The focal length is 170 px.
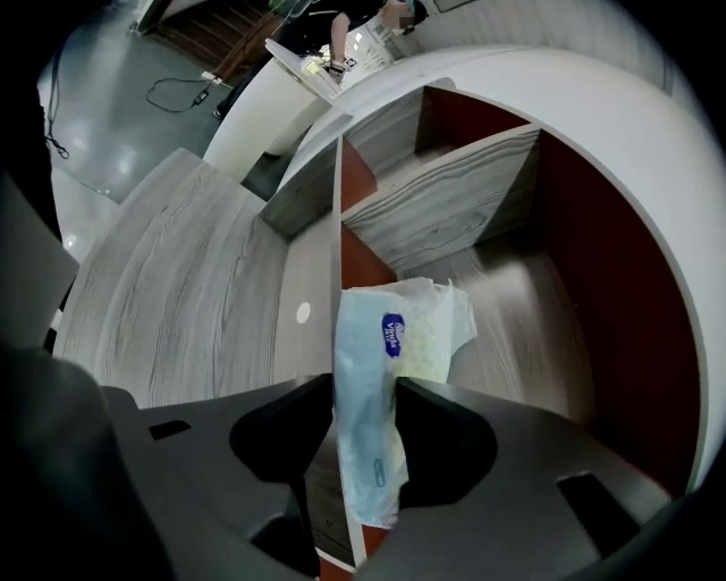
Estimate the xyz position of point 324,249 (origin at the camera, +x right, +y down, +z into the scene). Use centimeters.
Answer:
(-9.6, -10.0, 41.2)

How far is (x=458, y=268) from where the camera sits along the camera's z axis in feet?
0.680

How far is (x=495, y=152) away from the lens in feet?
0.315

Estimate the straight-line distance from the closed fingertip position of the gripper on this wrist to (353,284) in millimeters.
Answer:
69

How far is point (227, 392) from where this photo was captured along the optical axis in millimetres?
262

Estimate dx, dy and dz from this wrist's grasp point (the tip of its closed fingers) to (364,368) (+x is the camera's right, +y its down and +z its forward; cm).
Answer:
(0.8, -0.8, -1.5)

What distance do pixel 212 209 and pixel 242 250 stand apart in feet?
0.449

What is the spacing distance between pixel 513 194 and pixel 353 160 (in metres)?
0.277

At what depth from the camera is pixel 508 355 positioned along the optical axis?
14.4 cm

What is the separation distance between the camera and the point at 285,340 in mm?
380

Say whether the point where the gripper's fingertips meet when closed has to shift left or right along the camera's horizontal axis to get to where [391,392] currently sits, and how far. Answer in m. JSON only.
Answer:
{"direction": "right", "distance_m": 0.023}

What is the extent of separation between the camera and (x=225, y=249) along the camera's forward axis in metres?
0.352

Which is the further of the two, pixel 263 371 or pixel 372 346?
pixel 263 371

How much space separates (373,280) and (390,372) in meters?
0.105

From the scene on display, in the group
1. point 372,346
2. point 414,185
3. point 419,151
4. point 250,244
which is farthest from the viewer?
point 250,244

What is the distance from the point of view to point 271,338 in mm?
398

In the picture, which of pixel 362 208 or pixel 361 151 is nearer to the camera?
pixel 362 208

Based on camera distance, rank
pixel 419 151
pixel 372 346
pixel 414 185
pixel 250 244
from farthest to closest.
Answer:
pixel 250 244, pixel 419 151, pixel 414 185, pixel 372 346

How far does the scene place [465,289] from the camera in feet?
0.637

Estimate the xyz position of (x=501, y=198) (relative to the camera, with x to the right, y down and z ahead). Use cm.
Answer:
(14.2, -9.4, 13.5)

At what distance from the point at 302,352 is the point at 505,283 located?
365mm

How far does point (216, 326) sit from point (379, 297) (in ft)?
1.250

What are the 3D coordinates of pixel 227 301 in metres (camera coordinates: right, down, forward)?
(-0.309, 0.027, 0.329)

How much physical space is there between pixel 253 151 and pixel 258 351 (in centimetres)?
100.8

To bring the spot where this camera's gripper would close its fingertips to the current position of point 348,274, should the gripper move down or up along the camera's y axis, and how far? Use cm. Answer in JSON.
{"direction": "up", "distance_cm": 6.6}

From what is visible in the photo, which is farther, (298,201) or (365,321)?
(298,201)

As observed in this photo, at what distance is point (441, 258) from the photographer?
0.738ft
